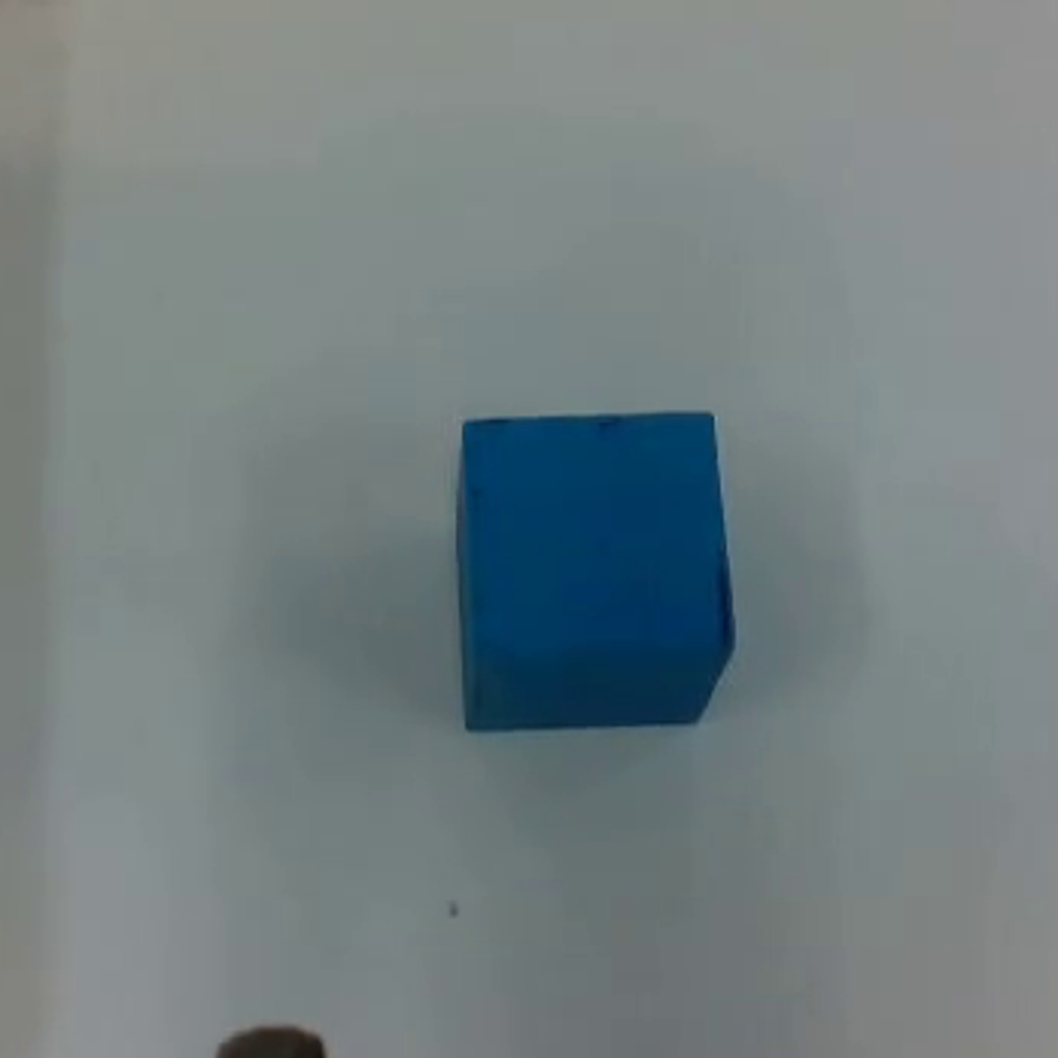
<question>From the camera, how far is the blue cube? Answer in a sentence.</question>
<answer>Along the camera's viewing axis, the blue cube is 34.8 centimeters out.</answer>
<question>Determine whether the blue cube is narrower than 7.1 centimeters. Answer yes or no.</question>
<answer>yes</answer>
